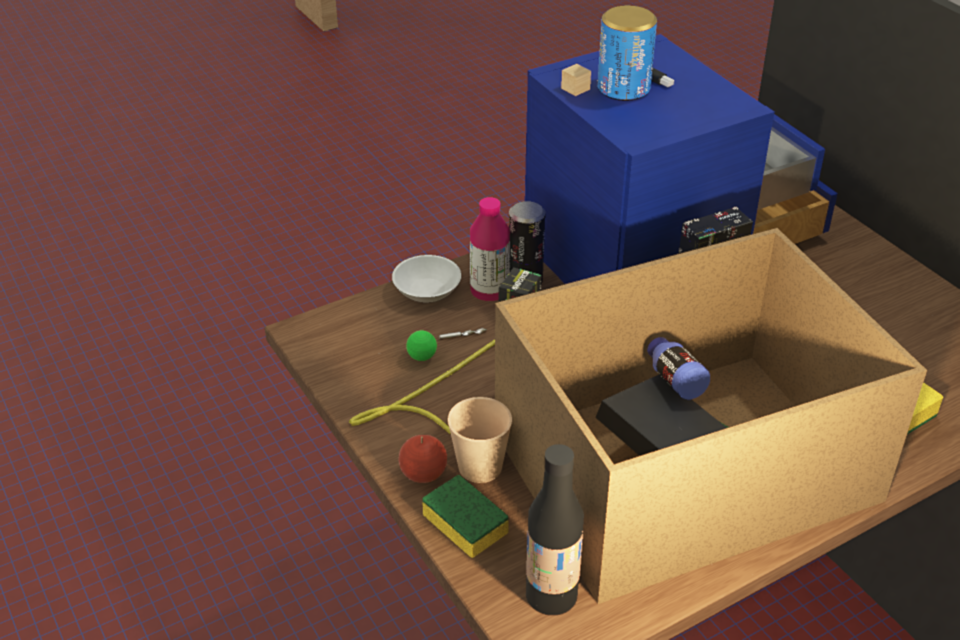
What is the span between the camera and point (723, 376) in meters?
1.662

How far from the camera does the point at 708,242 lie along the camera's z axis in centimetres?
159.1

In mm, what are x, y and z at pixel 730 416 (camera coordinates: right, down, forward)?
(335, 129, 1601)

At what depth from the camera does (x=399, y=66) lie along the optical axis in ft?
12.787

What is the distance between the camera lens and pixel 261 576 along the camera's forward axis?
90.94 inches

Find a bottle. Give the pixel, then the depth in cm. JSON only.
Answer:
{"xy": [554, 537], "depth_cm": 127.2}

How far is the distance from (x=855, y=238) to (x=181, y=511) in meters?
1.416

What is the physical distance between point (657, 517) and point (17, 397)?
73.19 inches

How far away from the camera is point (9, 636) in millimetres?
2206

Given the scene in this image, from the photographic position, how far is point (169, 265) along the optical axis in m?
3.076

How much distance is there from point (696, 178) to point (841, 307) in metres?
0.288

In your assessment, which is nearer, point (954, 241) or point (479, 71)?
point (954, 241)

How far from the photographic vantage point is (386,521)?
241.5cm

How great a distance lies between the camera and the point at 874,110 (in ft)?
6.043

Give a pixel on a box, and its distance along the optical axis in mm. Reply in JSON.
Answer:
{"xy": [655, 417], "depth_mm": 1468}

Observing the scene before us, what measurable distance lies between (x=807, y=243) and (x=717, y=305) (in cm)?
38.7

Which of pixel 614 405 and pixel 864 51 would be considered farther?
pixel 864 51

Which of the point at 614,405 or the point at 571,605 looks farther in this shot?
the point at 614,405

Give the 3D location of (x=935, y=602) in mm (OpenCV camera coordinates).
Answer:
(802, 498, 2108)
